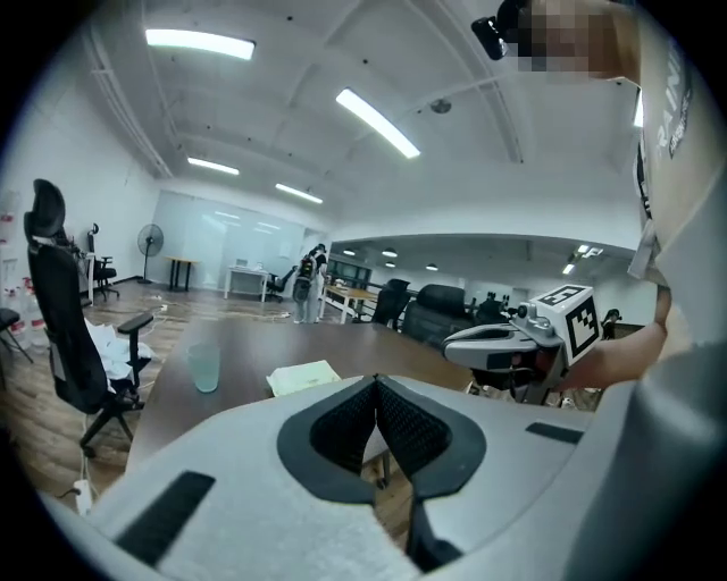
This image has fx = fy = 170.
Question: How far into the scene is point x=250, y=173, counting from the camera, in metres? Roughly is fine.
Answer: 3.8 m

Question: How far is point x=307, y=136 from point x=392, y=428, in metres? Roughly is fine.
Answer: 4.5 m

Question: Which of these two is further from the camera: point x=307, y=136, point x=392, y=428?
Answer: Point x=307, y=136

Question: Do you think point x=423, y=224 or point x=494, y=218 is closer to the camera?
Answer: Point x=494, y=218

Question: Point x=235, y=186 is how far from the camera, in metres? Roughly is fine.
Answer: 3.7 m

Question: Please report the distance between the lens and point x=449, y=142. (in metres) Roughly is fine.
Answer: 2.2 m

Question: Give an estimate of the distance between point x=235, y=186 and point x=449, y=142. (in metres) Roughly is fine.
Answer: 5.4 m

